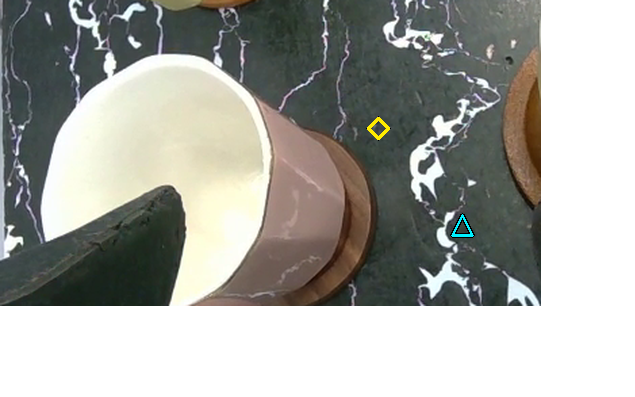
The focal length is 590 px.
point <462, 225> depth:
26 cm
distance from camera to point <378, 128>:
29 cm
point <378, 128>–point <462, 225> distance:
6 cm
